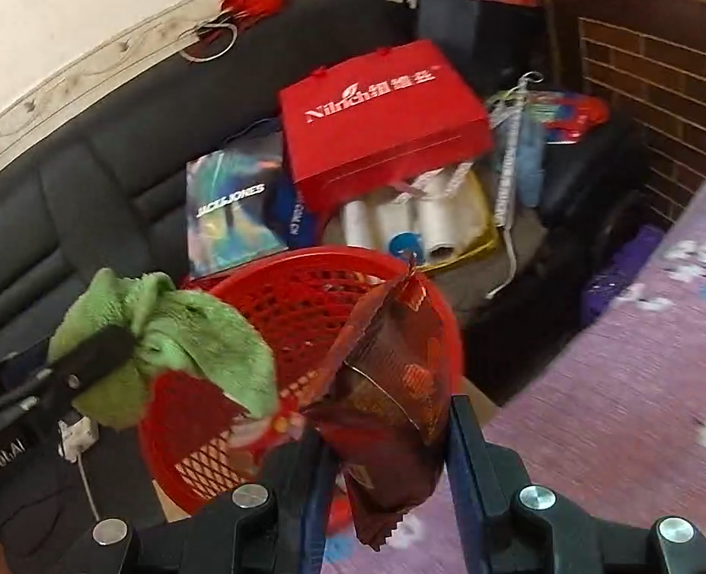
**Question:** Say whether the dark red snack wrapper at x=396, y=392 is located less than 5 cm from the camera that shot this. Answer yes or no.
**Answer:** No.

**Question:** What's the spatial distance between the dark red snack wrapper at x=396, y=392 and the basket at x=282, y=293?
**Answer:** Around 27.0 cm, point to point.

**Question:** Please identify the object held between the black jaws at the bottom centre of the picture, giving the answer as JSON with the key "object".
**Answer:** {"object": "dark red snack wrapper"}

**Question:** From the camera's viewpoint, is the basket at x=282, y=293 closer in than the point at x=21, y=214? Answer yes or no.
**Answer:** Yes.

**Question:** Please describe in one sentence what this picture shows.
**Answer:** A black gripper holds a dark red wrapper above a red plastic basket, while a second gripper at the left holds a green cloth, with a black sofa bearing bags and other items in the background.

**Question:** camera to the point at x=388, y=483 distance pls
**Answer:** Close to 10.1 cm.

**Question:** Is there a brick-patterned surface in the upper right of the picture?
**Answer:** Yes, there is.

